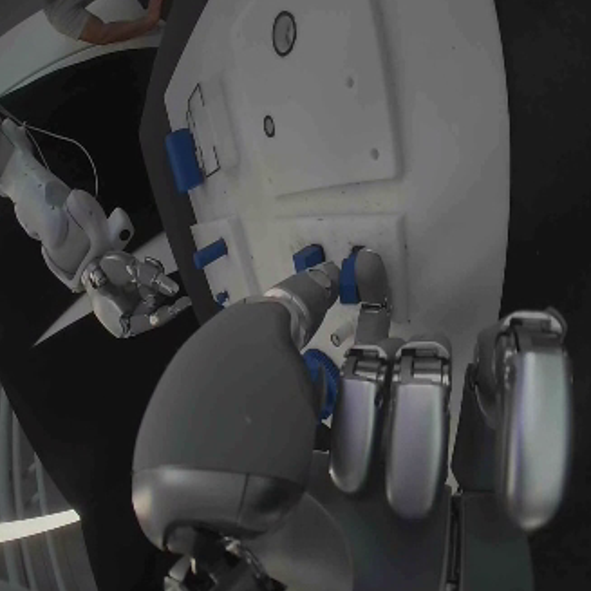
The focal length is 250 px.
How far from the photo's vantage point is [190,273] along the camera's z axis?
55.3 cm

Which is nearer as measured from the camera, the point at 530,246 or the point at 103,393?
the point at 530,246

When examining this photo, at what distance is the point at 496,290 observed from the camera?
8.6 centimetres

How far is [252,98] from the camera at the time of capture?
15.1 cm

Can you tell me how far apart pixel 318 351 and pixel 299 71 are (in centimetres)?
17.8

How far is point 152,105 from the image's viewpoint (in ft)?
1.256

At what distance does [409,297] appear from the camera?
126 mm

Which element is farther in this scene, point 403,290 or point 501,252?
point 403,290

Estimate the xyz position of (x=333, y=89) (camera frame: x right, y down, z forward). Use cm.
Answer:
(1.6, -8.0, 10.4)

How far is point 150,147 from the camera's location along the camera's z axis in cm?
47.9

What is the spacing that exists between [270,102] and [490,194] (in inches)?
5.12

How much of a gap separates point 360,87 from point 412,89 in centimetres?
2.3

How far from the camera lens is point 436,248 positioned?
0.104 metres

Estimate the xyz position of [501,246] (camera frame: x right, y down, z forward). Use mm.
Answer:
(84, -18, 79)

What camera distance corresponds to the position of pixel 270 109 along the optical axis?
0.143 meters

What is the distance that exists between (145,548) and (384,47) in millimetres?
1508

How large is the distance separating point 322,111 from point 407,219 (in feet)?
0.203

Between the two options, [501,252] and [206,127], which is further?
[206,127]

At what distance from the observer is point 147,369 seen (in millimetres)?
1279

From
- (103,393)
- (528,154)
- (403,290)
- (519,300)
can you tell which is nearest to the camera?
(528,154)

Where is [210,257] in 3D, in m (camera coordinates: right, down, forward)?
(-0.090, -0.033, 0.256)

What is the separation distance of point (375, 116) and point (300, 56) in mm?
52

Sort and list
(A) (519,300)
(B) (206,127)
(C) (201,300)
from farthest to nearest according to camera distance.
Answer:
(C) (201,300) → (B) (206,127) → (A) (519,300)
